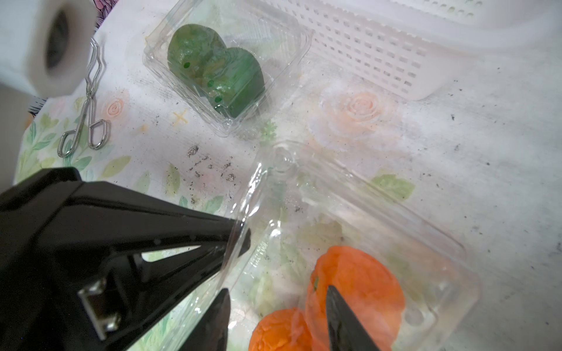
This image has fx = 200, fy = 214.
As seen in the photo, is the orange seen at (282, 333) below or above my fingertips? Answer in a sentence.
In the photo, the orange seen at (282, 333) is below the fingertips.
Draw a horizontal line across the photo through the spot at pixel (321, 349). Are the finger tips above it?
Yes.
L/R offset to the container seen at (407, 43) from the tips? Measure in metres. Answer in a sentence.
Lining my fingers up with the container seen at (407, 43) takes a sideways move of 0.096 m to the right.
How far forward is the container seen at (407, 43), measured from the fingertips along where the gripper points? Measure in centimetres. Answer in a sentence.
The forward distance from the fingertips along the gripper's pointing direction to the container seen at (407, 43) is 11.3 cm.
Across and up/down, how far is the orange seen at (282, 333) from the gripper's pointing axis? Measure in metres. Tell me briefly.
Shift 0.004 m to the right and 0.064 m down.
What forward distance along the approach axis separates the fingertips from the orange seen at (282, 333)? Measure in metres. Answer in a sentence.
The orange seen at (282, 333) lies ahead of the gripper tips, along the gripper axis, by 0.018 m.
